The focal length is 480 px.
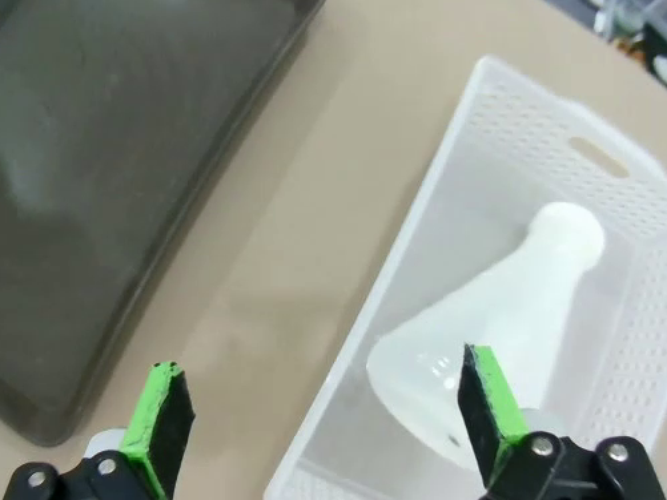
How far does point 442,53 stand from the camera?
351 millimetres

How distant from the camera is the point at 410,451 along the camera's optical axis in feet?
0.98

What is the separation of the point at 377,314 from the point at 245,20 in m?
0.24

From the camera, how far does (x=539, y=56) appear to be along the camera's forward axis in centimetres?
36.2

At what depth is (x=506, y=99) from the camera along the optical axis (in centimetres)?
28.9

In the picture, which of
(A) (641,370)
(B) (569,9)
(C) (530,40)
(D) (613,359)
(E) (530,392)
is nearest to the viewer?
(E) (530,392)

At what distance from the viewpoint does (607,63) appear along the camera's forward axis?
0.37 metres

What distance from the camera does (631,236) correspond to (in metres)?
0.34

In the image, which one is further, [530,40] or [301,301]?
[530,40]

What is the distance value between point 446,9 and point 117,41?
0.871 ft

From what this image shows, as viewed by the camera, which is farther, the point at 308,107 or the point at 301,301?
the point at 308,107

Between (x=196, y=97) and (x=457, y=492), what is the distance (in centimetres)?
33.2

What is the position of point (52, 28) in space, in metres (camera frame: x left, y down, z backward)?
(0.230, -0.185, -0.321)

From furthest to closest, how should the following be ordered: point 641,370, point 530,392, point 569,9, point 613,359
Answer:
point 569,9 > point 613,359 > point 641,370 > point 530,392

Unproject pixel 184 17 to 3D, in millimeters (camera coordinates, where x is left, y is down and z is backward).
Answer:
(114, -181, -332)

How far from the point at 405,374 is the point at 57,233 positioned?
247mm

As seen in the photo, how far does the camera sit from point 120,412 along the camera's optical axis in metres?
0.29

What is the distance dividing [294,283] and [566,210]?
185 millimetres

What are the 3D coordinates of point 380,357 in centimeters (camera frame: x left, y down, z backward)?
(-2.5, 5.6, -24.9)

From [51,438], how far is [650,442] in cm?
38.0

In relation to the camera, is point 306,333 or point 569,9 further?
point 569,9

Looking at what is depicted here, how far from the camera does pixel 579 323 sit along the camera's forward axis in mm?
327

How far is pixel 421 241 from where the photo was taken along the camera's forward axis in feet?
1.06
